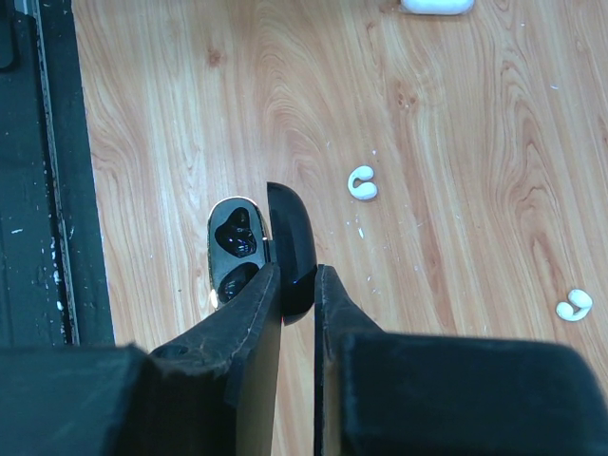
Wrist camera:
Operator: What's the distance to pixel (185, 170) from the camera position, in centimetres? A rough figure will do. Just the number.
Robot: 34
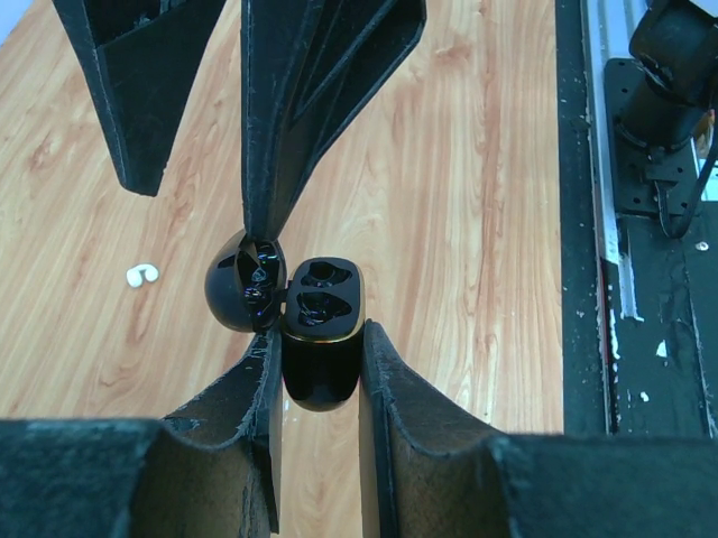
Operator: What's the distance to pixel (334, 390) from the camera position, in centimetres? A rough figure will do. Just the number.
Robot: 13
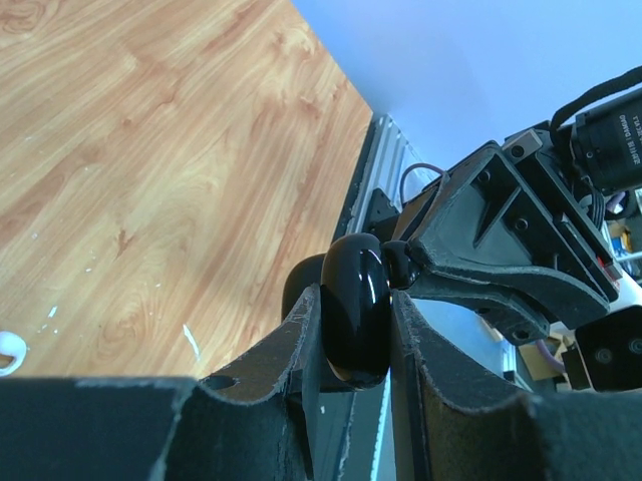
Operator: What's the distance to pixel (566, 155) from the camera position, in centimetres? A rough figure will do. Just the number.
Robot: 25
